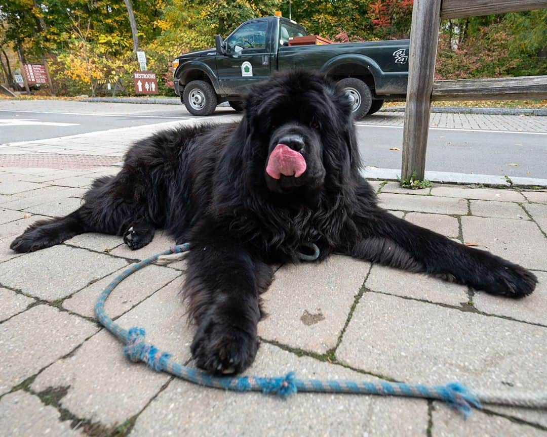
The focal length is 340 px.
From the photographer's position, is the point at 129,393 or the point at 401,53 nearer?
the point at 129,393

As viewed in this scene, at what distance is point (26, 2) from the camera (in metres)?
22.0

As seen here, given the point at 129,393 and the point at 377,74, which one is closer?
the point at 129,393

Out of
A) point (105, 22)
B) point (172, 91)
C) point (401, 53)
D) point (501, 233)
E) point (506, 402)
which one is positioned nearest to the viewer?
point (506, 402)

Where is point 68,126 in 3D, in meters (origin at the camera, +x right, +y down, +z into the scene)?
(-5.16, -2.32, 8.54)

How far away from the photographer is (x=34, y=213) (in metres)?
2.87

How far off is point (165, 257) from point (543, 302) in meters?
1.95

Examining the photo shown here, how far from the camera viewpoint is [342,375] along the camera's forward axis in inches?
45.9

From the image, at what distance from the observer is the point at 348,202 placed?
206cm

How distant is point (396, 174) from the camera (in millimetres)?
3779

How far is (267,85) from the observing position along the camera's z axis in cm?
197

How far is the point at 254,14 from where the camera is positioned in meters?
17.0

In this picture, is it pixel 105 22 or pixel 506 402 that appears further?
pixel 105 22

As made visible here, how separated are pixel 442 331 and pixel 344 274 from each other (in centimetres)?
59

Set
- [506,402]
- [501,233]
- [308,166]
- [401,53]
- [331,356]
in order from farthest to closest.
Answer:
[401,53] > [501,233] > [308,166] > [331,356] > [506,402]

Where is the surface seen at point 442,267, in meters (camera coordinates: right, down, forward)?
(0.88, 0.25, 1.77)

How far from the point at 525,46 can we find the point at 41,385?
53.5 feet

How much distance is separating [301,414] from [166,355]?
0.51m

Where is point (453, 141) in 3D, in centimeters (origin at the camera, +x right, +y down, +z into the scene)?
(314, -134, 593)

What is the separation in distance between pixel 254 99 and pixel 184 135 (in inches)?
45.3

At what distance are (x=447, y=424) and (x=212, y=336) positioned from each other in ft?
2.53

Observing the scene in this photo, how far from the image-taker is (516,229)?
2.35 m

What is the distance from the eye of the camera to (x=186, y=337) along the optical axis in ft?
4.46
